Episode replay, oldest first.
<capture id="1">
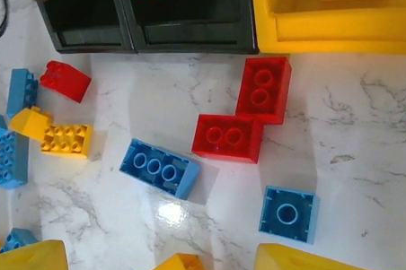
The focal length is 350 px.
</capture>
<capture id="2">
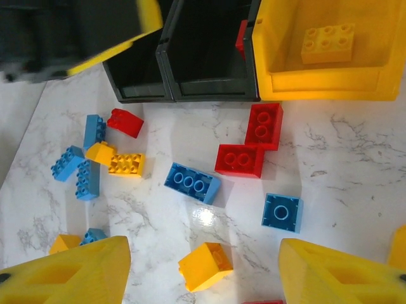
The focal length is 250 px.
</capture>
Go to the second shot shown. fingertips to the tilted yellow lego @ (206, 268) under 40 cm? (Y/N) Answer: Y.
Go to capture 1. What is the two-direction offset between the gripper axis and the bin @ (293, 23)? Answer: Right by 9.2 cm; up by 3.3 cm.
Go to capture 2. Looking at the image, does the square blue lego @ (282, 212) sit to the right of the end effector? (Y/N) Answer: Y.
